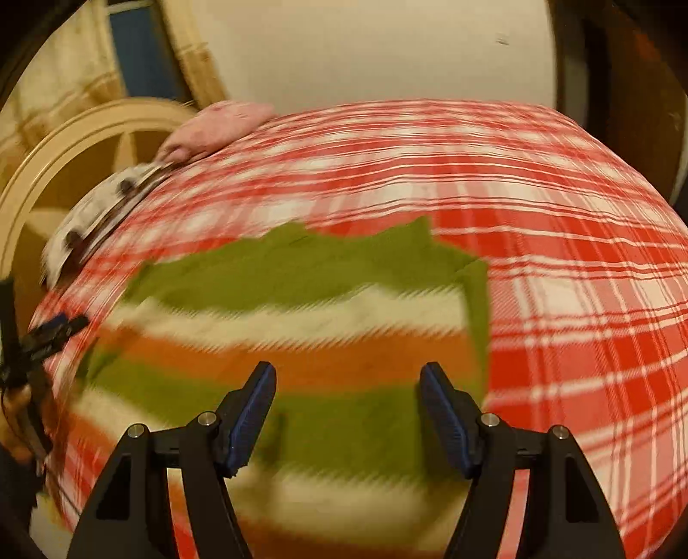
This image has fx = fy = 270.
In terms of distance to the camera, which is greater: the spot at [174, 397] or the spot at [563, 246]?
The spot at [563, 246]

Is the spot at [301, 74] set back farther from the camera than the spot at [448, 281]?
Yep

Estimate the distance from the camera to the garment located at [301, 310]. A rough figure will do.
192 millimeters

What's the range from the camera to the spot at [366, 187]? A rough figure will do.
343 millimeters

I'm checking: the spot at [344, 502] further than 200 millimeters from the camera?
Nope

